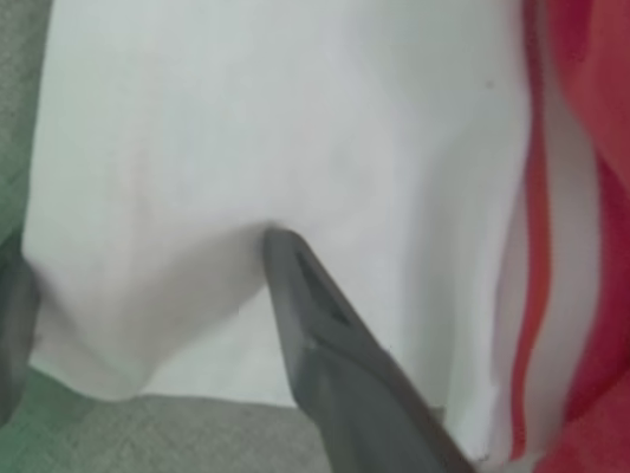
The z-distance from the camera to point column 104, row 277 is 9 centimetres.
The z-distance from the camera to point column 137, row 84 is 9 centimetres.
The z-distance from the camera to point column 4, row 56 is 8 centimetres.
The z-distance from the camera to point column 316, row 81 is 10 centimetres.
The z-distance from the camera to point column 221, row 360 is 11 centimetres.
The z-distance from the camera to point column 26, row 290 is 9 centimetres.
